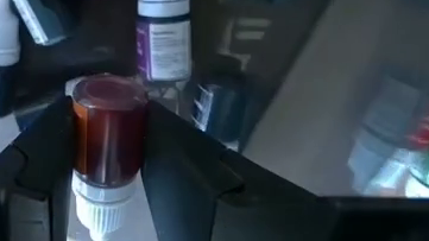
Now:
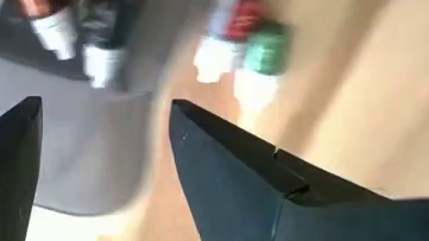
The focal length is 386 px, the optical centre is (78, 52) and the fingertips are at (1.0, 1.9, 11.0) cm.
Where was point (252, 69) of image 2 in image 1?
[426, 185]
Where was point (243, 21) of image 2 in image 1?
[424, 125]
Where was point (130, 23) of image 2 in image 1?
[251, 112]
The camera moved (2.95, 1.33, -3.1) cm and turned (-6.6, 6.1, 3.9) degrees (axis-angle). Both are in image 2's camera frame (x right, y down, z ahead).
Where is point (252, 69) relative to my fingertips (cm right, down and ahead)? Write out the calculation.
Same point in image 1: (426, 185)
Lens distortion: small
Corrected for the turn = (426, 185) rotated by (6.6, -6.1, -3.9) degrees = (356, 108)
Parallax in x = 356 - 252 = 104 px
Pixels from centre = 356 - 78 = 278 px
Depth = (focal length * move right - pixels from centre * move ahead) / parallax = (386 * 2.95 - 278 * (-3.1)) / 104 = (1138.7 - (-861.8)) / 104 = 2000.5 / 104 = 19.2 cm
Right of the camera = (x - centre x) * depth / focal length = (252 - 78) * 19.2 / 386 = 8.7 cm
Down from the camera = (y - centre y) * depth / focal length = (69 - 52) * 19.2 / 386 = 0.8 cm
Offset = (right, down, depth) - fingertips = (8.7, 0.8, 19.2) - (1.0, 1.9, 11.0) = (7.7, -1.1, 8.2) cm
Is that point where the fingertips would close? no
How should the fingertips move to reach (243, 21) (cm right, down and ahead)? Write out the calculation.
Same point in image 1: (424, 125)
Lens distortion: small
Corrected for the turn = (424, 125) rotated by (6.6, -6.1, -3.9) degrees = (355, 56)
Parallax in x = 355 - 243 = 112 px
Pixels from centre = 355 - 78 = 277 px
Depth = (focal length * move right - pixels from centre * move ahead) / parallax = (386 * 2.95 - 277 * (-3.1)) / 112 = (1138.7 - (-858.7)) / 112 = 1997.4 / 112 = 17.8 cm
Right of the camera = (x - centre x) * depth / focal length = (243 - 78) * 17.8 / 386 = 7.6 cm
Down from the camera = (y - centre y) * depth / focal length = (21 - 52) * 17.8 / 386 = -1.4 cm
Offset = (right, down, depth) - fingertips = (7.6, -1.4, 17.8) - (1.0, 1.9, 11.0) = (6.6, -3.3, 6.8) cm
Is that point where the fingertips would close? no
